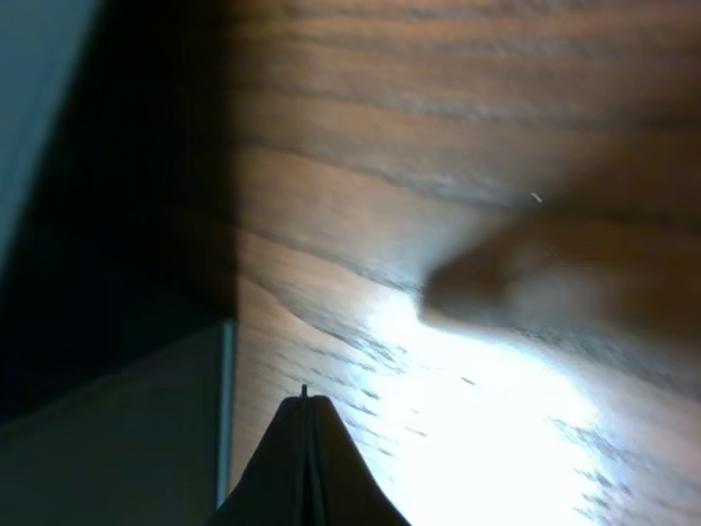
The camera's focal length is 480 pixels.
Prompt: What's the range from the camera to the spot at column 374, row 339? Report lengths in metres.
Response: 0.124

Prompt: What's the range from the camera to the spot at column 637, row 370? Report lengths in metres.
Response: 0.096

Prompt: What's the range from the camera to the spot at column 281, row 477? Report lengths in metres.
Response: 0.062

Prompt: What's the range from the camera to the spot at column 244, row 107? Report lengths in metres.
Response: 0.126

